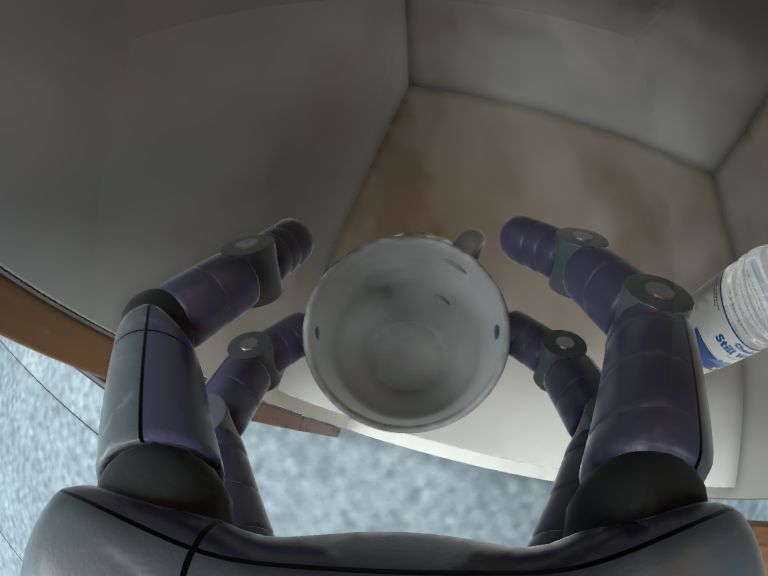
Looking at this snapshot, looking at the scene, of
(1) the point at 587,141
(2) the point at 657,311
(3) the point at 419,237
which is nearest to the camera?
(2) the point at 657,311

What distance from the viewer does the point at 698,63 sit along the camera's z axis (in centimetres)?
24.2

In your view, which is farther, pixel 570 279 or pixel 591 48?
pixel 591 48

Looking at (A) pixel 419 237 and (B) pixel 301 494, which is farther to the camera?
(B) pixel 301 494

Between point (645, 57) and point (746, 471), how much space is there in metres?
0.43

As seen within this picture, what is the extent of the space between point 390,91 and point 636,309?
0.37 meters

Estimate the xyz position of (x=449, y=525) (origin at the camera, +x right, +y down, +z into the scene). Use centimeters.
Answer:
(12.3, 44.6, 58.7)

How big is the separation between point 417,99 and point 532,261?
36.9 centimetres

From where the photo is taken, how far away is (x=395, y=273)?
19.1 centimetres

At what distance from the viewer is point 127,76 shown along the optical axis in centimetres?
8.7

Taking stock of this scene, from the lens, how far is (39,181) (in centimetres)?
6.9

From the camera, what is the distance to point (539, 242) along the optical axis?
0.12 m

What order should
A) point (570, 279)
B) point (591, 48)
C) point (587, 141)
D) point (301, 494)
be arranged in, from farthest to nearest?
1. point (301, 494)
2. point (587, 141)
3. point (591, 48)
4. point (570, 279)

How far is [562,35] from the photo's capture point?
29.8 centimetres

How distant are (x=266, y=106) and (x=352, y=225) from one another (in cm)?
17.7

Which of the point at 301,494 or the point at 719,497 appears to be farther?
the point at 301,494

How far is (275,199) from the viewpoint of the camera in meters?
0.21

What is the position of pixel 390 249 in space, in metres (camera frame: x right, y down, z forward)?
(0.003, -0.018, 0.173)

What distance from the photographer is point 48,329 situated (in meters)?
0.09

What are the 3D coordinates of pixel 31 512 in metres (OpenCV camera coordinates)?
(-1.037, 0.661, 0.576)

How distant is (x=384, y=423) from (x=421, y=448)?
49.3cm

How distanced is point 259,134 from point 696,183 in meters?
0.50

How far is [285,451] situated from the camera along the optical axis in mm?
667
